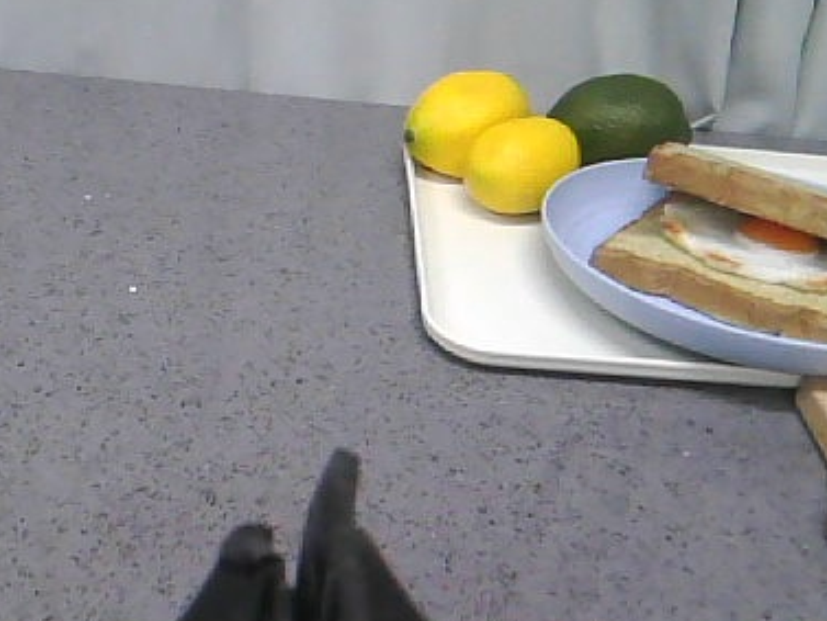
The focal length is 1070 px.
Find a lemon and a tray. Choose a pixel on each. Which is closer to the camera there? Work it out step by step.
Lemon: pixel (472, 99), depth: about 66.1 cm
Tray: pixel (501, 308), depth: about 56.8 cm
Depths: 56.8 < 66.1
Answer: tray
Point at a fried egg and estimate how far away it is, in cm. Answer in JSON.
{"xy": [755, 249], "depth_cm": 55.8}
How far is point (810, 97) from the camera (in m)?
0.785
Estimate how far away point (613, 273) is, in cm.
56.7
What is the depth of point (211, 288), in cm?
56.3
